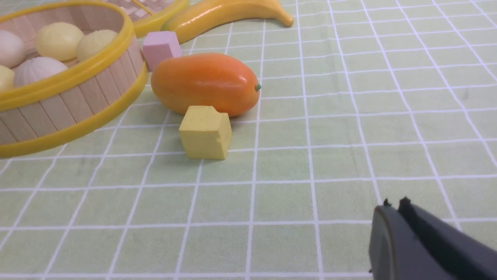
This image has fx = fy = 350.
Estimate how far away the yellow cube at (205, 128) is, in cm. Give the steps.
Real size: about 4.8 cm
Edge pixels: (204, 159), (206, 106)
Size in the image = sqrt((206 - 204)^2 + (159 - 106)^2) = 53 px
Depth = focal length * real size / size in the image = 350 * 4.8 / 53 = 31.7 cm
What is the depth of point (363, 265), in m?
0.231
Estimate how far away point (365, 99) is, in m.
0.357
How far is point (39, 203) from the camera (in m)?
0.309
